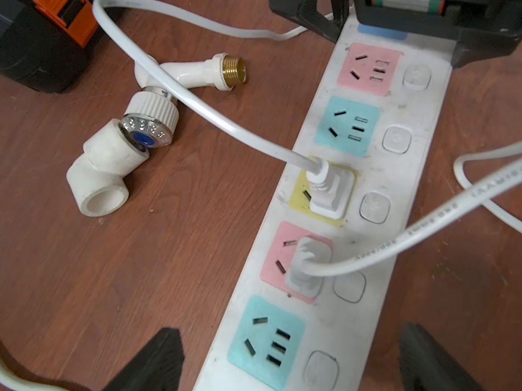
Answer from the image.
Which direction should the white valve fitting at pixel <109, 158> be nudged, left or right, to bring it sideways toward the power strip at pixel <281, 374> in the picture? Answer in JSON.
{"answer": "right"}

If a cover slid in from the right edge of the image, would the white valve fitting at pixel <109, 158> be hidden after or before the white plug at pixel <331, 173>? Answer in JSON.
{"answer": "after"}

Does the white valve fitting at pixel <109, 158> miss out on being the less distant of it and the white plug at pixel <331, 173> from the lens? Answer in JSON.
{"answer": "yes"}

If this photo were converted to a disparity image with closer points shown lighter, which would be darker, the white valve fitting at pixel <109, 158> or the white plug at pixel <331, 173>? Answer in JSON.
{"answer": "the white valve fitting"}

